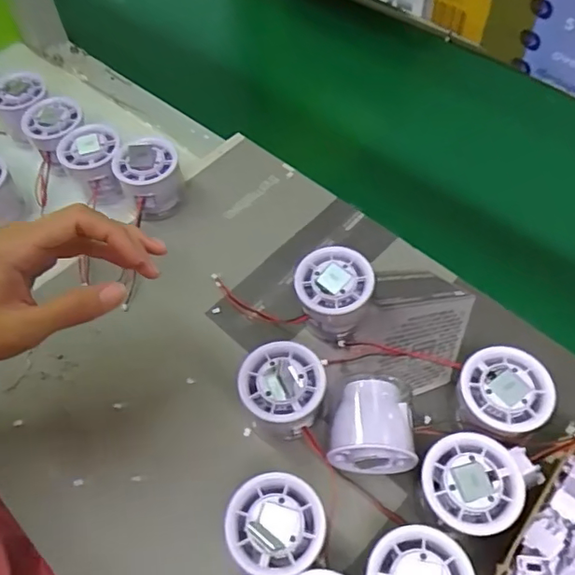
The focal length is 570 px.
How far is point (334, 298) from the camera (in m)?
0.42
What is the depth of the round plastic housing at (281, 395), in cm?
40.9
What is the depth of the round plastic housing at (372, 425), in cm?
38.9
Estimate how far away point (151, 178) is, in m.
0.50
